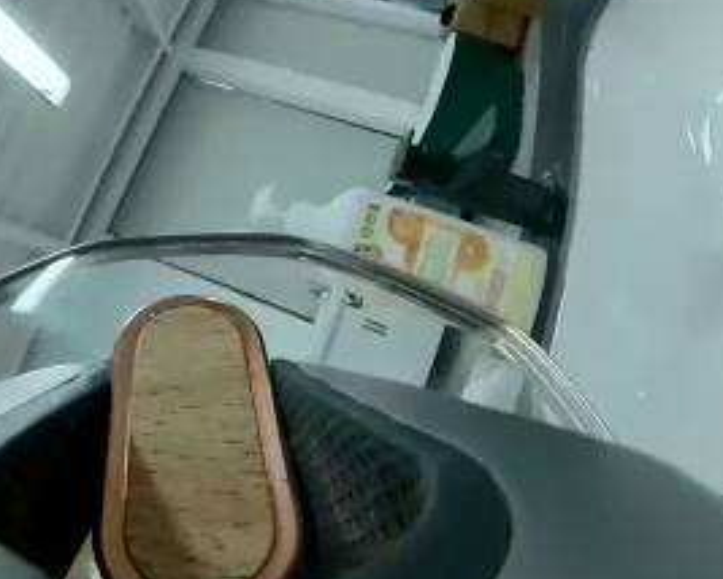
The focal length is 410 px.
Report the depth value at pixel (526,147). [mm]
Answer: 2492 mm
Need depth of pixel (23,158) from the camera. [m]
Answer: 1.894 m
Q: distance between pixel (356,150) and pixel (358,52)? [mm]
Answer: 925 mm
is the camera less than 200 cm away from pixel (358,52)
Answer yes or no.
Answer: No
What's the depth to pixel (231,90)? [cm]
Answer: 309.8 cm
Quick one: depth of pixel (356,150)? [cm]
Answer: 320.8 cm
